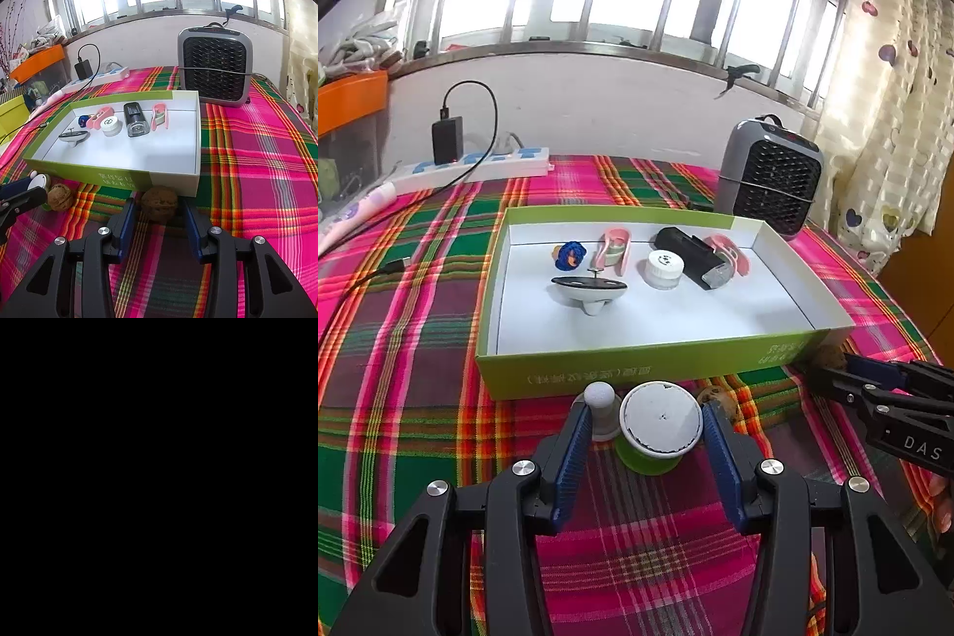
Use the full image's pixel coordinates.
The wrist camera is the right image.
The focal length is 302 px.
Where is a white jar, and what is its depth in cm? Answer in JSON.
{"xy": [663, 270], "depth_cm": 20.7}
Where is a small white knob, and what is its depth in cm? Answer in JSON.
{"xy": [600, 407], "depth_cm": 11.6}
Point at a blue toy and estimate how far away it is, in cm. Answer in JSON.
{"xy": [570, 256], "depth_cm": 20.4}
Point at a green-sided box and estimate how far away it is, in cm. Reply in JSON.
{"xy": [598, 369], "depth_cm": 13.5}
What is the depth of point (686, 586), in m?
0.094
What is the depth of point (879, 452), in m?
0.153
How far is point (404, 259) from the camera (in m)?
0.183
